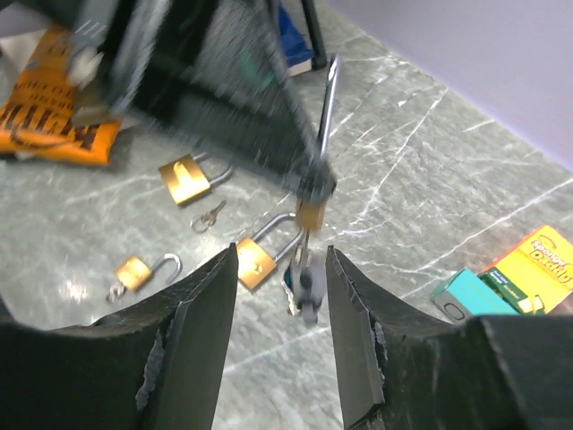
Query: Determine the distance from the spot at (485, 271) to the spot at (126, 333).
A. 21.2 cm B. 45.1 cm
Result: B.
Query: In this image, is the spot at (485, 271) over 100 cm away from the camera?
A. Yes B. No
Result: B.
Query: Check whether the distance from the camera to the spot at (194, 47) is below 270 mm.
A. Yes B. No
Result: A.
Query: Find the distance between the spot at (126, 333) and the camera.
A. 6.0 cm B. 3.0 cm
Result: A.
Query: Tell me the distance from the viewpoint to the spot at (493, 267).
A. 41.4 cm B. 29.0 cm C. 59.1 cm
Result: A.
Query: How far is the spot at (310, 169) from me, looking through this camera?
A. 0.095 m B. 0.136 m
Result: B.
